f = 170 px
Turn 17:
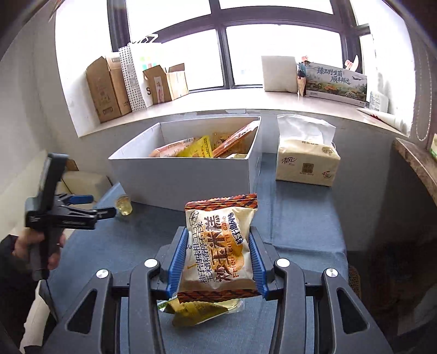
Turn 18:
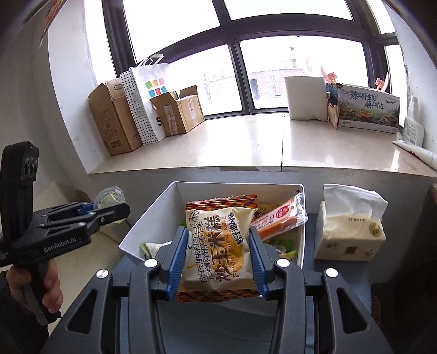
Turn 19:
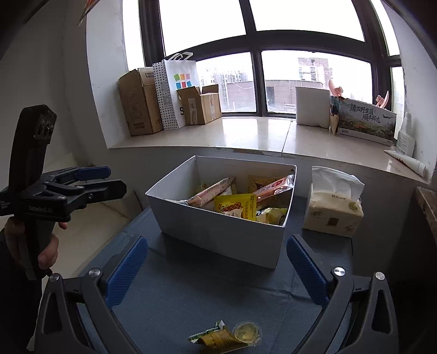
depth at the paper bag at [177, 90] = 76.1 centimeters
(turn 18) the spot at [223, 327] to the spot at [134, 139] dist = 82.7 centimeters
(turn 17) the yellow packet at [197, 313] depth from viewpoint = 14.9 centimeters
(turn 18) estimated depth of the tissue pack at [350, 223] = 21.5 centimeters
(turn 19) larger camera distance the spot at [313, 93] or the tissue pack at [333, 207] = the spot at [313, 93]
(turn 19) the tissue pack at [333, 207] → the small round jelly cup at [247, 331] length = 28.5 centimeters
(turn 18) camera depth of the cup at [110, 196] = 17.4 centimeters
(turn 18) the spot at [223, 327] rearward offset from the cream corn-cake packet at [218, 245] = 10.5 centimeters
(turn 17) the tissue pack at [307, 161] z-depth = 29.5 centimeters
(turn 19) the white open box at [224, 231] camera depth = 28.0 centimeters
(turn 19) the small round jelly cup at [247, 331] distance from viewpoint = 18.7 centimeters
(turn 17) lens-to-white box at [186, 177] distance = 25.7 centimeters
